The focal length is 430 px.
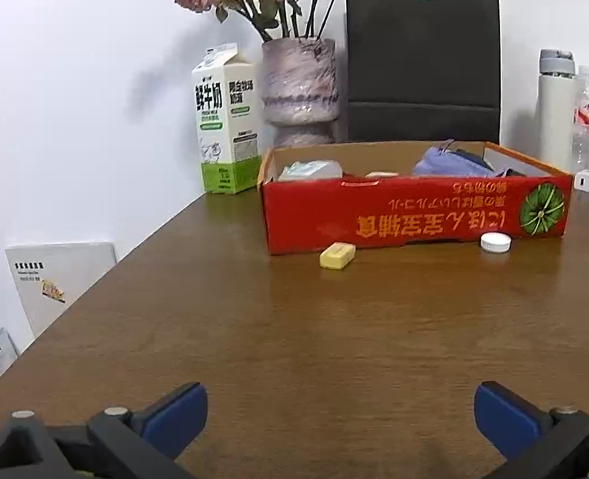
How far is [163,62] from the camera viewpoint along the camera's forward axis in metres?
0.81

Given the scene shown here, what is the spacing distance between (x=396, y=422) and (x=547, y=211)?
1.043ft

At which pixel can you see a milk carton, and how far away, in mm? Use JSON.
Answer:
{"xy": [225, 120], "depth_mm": 615}

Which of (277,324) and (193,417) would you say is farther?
(277,324)

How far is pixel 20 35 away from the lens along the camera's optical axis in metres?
0.83

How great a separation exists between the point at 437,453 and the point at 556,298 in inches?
7.46

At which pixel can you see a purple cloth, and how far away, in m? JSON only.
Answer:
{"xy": [447, 162], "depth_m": 0.466}

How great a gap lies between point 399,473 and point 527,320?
164 mm

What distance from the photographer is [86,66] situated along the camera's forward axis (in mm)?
840

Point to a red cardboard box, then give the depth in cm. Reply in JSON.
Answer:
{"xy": [416, 215], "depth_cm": 39.4}

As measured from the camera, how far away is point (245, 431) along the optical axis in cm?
20.1

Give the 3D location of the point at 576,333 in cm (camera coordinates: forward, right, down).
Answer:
(24.2, 19.2, 6.2)

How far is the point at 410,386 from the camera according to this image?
221mm

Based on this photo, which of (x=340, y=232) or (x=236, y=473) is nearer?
(x=236, y=473)

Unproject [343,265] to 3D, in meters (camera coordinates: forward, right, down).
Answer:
(0.371, 0.042, 0.022)

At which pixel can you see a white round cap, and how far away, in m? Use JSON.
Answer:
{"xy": [494, 243], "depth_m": 0.378}

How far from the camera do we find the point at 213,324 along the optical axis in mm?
302

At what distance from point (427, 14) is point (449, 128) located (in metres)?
0.20

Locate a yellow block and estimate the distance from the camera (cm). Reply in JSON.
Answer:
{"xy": [337, 257], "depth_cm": 36.9}

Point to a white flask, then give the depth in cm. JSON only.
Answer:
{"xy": [556, 111], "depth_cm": 56.9}

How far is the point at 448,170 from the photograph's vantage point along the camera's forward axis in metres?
0.46

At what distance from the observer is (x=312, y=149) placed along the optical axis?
0.59m

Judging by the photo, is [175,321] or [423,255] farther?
[423,255]
